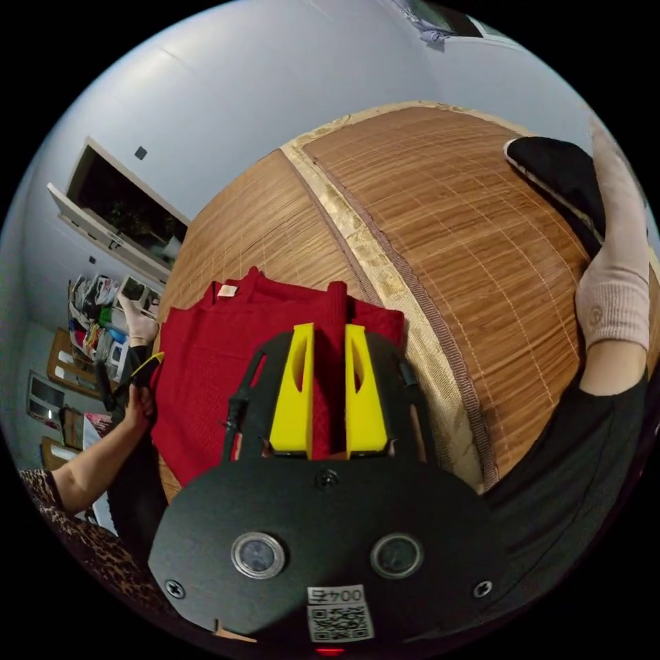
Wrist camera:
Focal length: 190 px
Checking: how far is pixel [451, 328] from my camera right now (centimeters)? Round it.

about 16 cm

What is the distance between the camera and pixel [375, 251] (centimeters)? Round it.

about 23 cm

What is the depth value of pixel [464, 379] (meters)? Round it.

about 0.14 m

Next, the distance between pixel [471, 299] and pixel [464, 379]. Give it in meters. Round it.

about 0.08 m

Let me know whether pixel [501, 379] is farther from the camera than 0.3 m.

no

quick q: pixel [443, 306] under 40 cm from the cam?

yes

